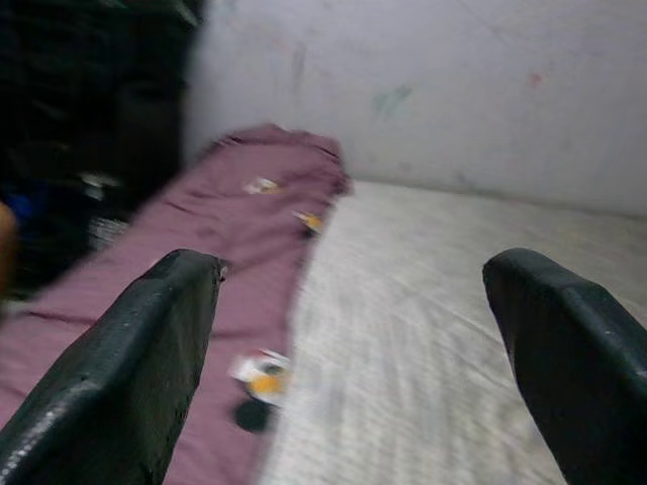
The distance between the lens and the spot at (x=464, y=406) is 57.0cm.
Out of the spot at (x=503, y=239) and the spot at (x=550, y=417), closest to the camera is the spot at (x=550, y=417).
The distance separating the spot at (x=464, y=406) and the spot at (x=183, y=197) is roughly 79.6cm.
